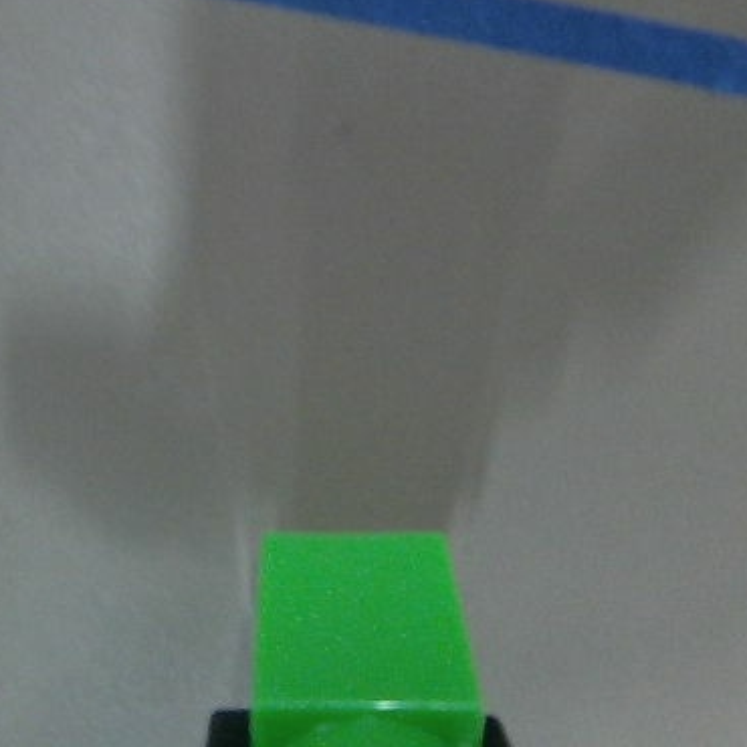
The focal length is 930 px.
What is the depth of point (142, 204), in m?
0.20
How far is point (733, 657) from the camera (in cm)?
21.6
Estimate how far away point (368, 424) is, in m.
0.21
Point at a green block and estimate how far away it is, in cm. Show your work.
Position in the image: (364, 665)
Endpoints: (257, 639), (467, 639)
Size in the image = 467 - 257 = 210 px
True size ≈ 3.3 cm
Distance from the camera = focal length · true size / size in the image = 930 · 3.3 / 210 = 14.6 cm
